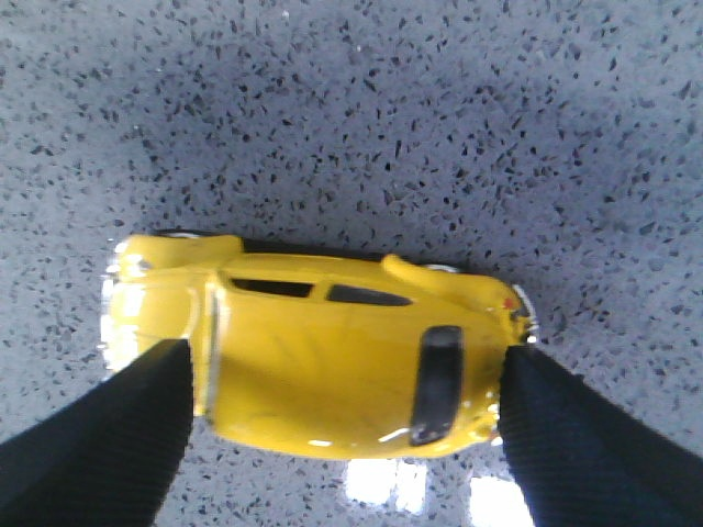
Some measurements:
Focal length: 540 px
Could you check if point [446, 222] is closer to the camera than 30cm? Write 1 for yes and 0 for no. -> 1
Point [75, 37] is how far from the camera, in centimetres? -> 15.2
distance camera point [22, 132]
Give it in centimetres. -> 15.8
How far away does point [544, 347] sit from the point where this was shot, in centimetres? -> 14.2
